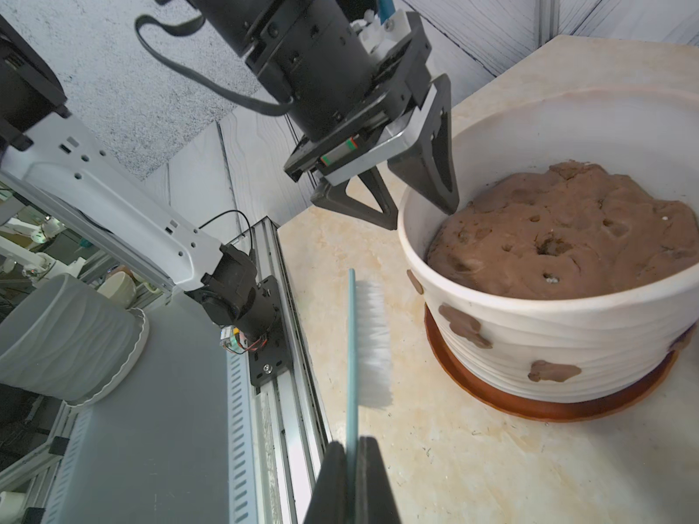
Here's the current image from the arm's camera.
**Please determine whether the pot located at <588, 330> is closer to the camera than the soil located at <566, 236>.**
Yes

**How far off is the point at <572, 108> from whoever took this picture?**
Approximately 237 millimetres.

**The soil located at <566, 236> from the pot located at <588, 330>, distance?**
Approximately 98 millimetres.

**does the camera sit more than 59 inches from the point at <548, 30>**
No

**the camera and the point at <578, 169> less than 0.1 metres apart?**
No

